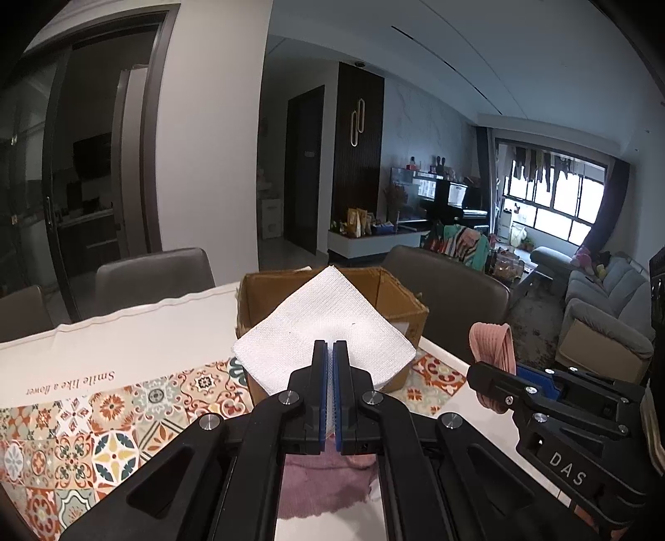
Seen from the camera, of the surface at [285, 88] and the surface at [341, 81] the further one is the surface at [285, 88].
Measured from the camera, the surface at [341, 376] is 0.10 m away.
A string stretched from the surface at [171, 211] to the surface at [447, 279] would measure 1.34 m.
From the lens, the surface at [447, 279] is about 0.55 m away.
